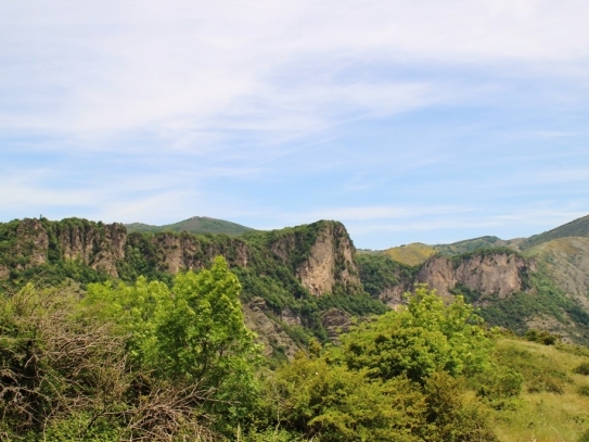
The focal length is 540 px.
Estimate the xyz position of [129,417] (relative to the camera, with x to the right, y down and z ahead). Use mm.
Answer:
(-4566, 5442, 14808)

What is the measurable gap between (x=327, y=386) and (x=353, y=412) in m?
1.31

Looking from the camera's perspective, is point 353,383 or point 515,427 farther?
point 515,427

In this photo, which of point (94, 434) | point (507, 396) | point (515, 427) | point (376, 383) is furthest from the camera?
point (507, 396)

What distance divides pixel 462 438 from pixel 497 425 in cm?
413

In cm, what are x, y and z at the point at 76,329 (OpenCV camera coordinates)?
(-623, 310, 1527)

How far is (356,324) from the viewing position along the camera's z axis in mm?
26728

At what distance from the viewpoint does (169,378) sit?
689 inches

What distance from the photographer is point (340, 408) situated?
600 inches

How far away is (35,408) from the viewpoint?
553 inches

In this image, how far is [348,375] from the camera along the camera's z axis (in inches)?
626

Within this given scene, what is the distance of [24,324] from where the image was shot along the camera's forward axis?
45.9 ft

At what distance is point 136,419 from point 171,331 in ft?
14.8

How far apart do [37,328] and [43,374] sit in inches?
49.7

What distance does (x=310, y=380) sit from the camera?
16.3m

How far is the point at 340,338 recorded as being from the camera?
77.2ft

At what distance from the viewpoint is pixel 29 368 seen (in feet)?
46.6

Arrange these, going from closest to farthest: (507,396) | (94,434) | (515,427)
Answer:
(94,434), (515,427), (507,396)

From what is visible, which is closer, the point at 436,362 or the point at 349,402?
the point at 349,402

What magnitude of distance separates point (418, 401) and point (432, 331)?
713cm

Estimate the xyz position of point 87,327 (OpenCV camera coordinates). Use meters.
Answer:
(-6.00, 3.09, 15.50)

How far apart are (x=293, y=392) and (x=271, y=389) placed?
1.16 metres

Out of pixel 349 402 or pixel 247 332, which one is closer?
pixel 349 402
